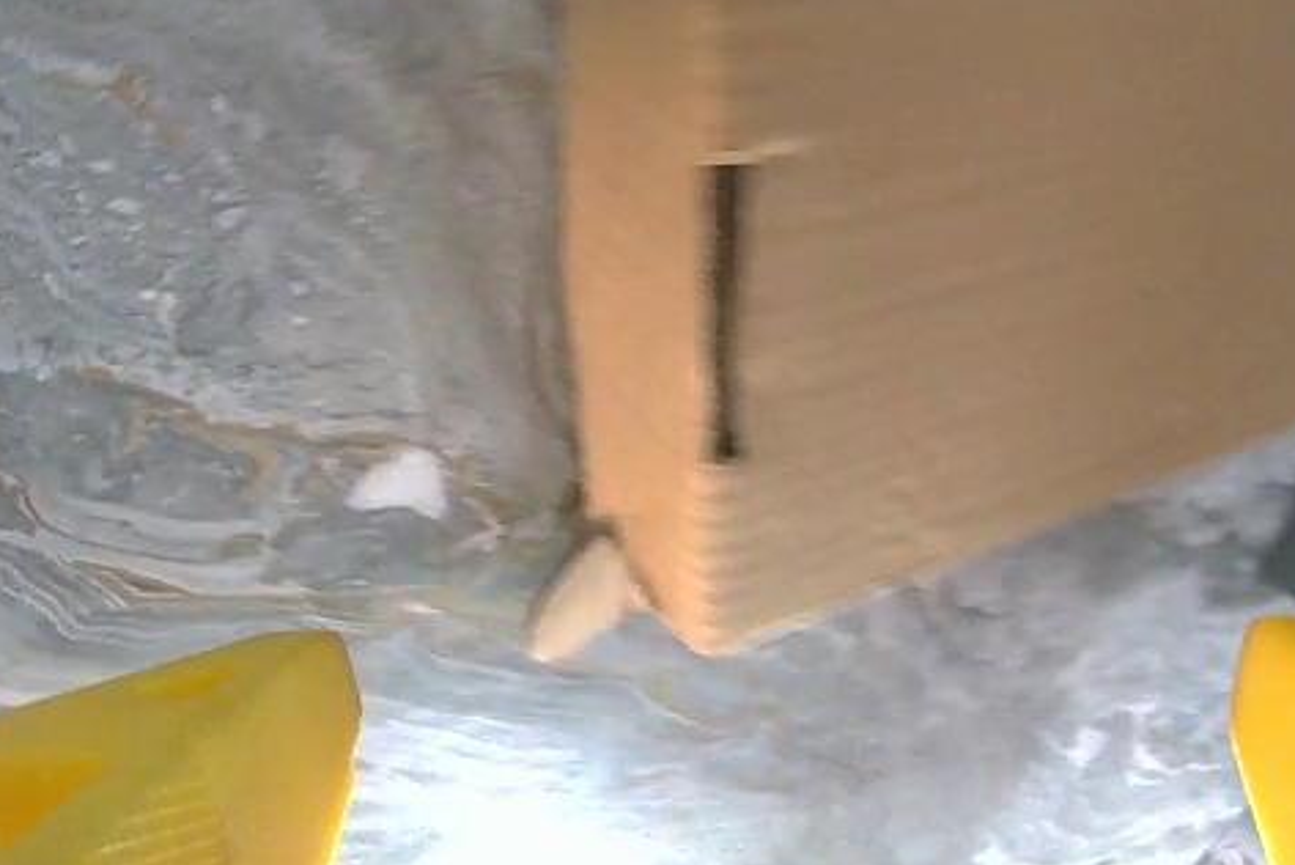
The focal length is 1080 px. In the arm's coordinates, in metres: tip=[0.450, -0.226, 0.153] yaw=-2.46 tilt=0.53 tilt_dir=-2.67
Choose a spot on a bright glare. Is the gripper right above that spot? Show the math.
Bright glare: pixel (519, 855)
Going straight down, the gripper lands at: (419, 138)
Offset right in the image ~ -0.012 m, ignoring height (the point only appears right of the landing spot because of the viewpoint)
Offset up in the image ~ -0.229 m
Image right, in the arm's axes = (cos(yaw), sin(yaw)) = (cos(-2.46), sin(-2.46)) = (-0.777, -0.630)
Image up, in the arm's axes = (-sin(yaw), cos(yaw)) = (0.630, -0.777)
Move = offset right * image right + offset up * image up = -0.012 * (-0.777, -0.630) + (-0.229) * (0.630, -0.777) = (-0.135, 0.185) m
Goal = tip + move = (0.450, -0.226) + (-0.135, 0.185) = (0.315, -0.041) m
Distance to move = sqrt((-0.135)**2 + 0.185**2) = 0.229 m
Lined up (within 0.02 m)? 0.229 >= 0.02, so no
